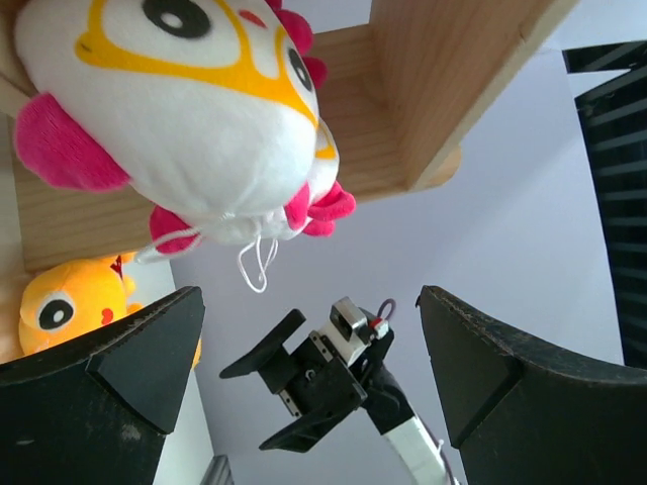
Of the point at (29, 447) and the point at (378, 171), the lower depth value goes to the point at (29, 447).
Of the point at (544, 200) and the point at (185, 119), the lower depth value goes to the point at (185, 119).
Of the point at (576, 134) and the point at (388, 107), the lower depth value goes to the point at (388, 107).
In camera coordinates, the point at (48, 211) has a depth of 42 cm.
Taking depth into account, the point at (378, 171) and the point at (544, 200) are 59 cm apart.
